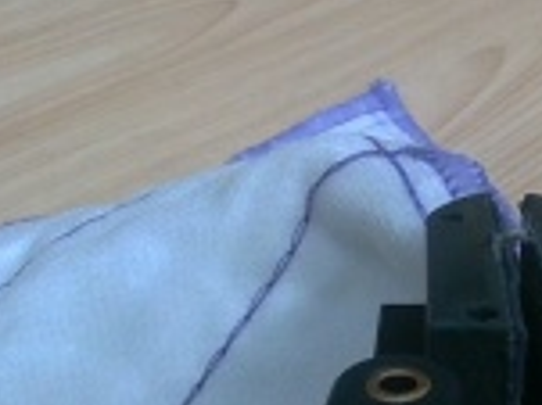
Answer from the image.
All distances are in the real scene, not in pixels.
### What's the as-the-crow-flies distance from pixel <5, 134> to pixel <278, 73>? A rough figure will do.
8 centimetres

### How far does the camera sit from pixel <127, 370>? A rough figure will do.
18 centimetres

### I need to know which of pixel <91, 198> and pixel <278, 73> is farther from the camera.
pixel <278, 73>

